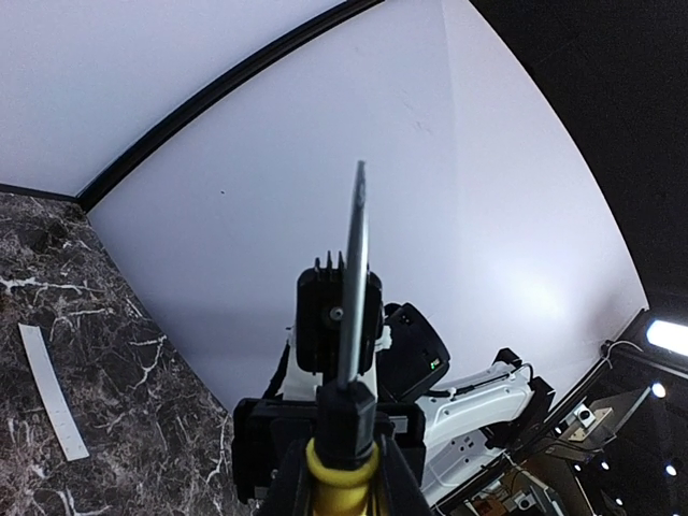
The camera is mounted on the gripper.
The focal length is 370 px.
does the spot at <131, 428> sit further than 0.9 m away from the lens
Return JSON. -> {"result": false}
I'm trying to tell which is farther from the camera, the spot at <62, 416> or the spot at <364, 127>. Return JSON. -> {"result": "spot at <364, 127>"}
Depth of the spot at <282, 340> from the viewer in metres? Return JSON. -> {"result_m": 0.683}
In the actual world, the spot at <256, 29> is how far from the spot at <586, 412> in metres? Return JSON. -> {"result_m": 1.101}
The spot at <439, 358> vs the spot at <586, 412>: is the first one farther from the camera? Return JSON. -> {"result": false}
